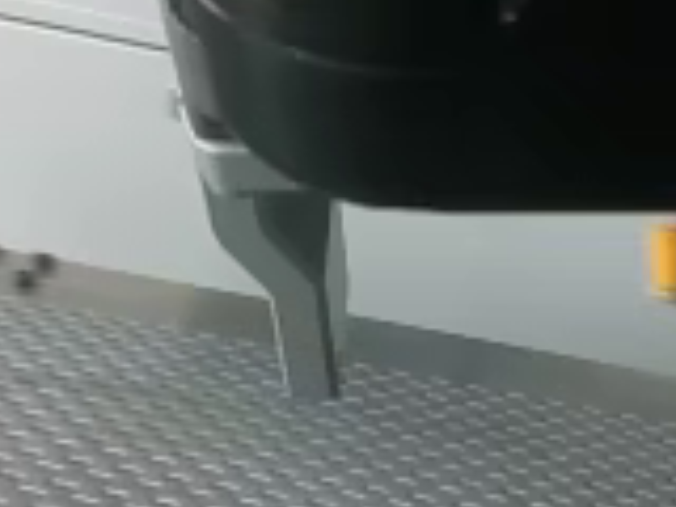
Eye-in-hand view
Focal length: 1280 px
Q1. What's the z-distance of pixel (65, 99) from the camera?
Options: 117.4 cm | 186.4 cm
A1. 117.4 cm

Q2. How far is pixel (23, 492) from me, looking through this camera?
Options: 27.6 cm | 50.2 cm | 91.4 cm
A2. 50.2 cm

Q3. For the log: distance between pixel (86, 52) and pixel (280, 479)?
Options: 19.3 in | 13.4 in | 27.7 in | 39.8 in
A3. 27.7 in

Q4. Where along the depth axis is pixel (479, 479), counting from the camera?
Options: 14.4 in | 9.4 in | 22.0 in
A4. 22.0 in

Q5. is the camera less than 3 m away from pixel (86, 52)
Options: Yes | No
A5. Yes

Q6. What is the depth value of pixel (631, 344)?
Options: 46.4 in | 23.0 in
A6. 46.4 in

